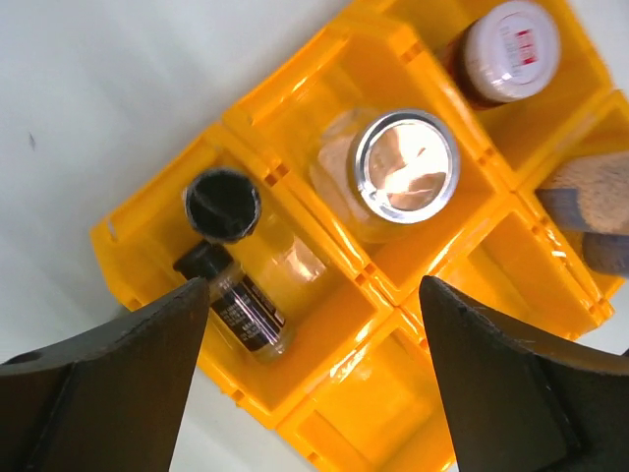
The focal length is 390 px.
Input: fingertips to the bottle at (241, 305), forward component along the tool axis only?
Output: 6.1 cm
Input: Based on this wrist cam shot, is the spice jar at (385, 169) left of where the TCP is now? Write 1 for yes and 0 for no.
Output: 0
Input: How far away from the viewer does the spice jar at (385, 169) sit?
Output: 22.9 cm
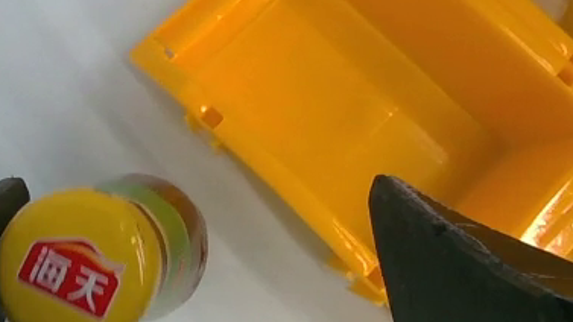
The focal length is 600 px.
Input: Based on this wrist cam shot, is the jar at (99, 258) left of where the TCP is now? Write 1 for yes and 0 for no.
Output: 1
Input: How far away from the viewer does the jar at (99, 258) sit?
Output: 11.3 cm
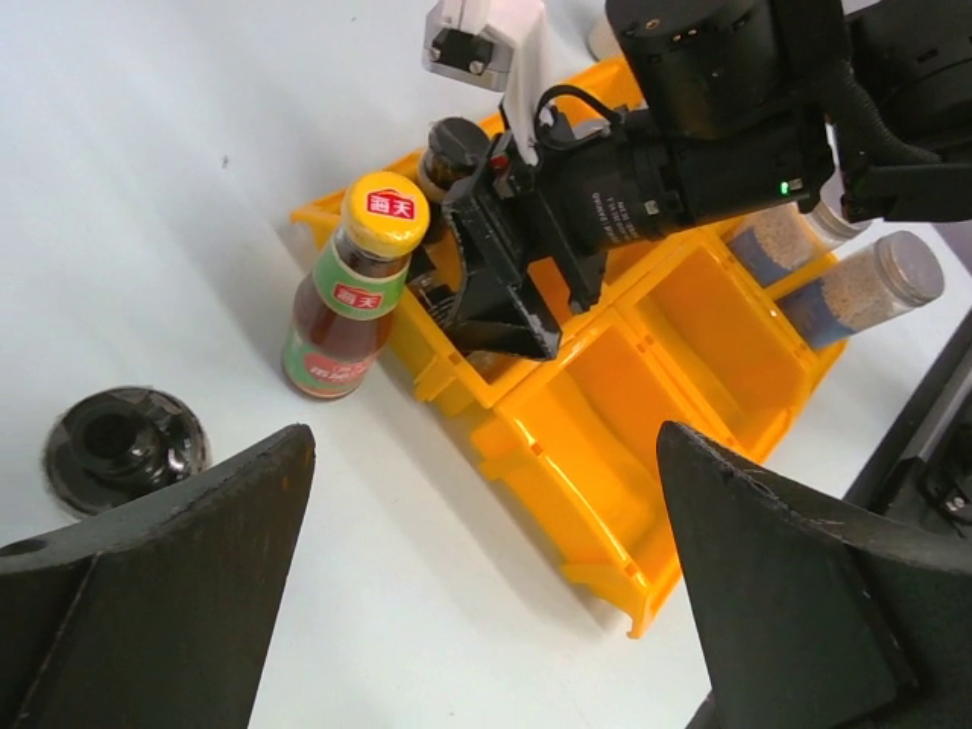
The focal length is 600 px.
Input: Based on this wrist cam shot, is the bottle at (345, 302) left of where the TCP is now? Write 1 for yes and 0 for no.
Output: 1
Input: How far away from the viewer does the bottle at (345, 302) sit?
Output: 27.0 cm
